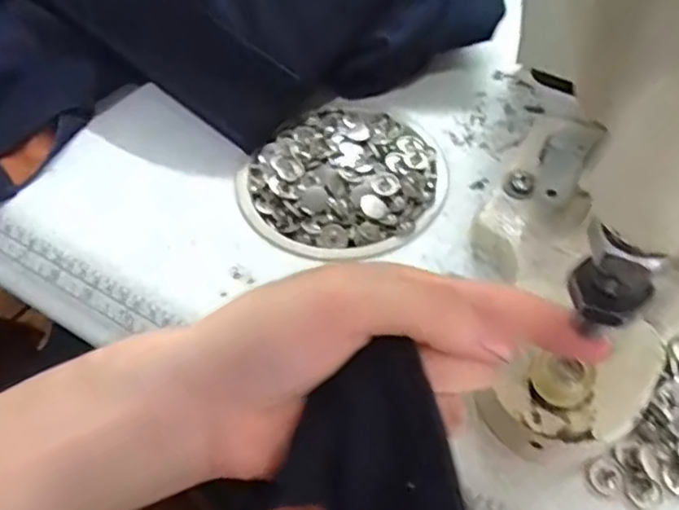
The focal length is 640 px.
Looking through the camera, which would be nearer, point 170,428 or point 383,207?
point 170,428

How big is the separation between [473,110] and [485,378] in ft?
0.78

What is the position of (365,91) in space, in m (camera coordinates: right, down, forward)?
(0.017, -0.104, 0.406)

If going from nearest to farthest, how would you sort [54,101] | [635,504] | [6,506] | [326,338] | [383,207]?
[326,338]
[6,506]
[635,504]
[383,207]
[54,101]

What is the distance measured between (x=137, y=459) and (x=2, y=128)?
0.25 meters

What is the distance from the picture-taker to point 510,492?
0.27 metres

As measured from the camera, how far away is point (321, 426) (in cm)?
21.1

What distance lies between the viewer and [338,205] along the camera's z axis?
352 mm

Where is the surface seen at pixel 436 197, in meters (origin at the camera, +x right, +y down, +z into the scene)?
(0.055, -0.032, 0.358)

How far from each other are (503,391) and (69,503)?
17.0cm

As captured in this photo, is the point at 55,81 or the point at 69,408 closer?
the point at 69,408

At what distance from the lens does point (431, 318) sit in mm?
199

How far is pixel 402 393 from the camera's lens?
0.671 feet

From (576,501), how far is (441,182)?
181 mm

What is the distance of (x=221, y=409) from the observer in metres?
0.21

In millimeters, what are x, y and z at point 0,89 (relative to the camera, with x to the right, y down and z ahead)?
(-211, -103, 397)

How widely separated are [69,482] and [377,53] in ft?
0.93

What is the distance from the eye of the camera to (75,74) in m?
0.40

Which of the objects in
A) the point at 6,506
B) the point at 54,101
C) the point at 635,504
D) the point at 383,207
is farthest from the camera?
the point at 54,101

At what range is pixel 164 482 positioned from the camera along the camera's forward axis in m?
0.22

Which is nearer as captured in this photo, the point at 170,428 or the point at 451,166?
the point at 170,428

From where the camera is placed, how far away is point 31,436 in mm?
221

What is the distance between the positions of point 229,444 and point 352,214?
16.8cm
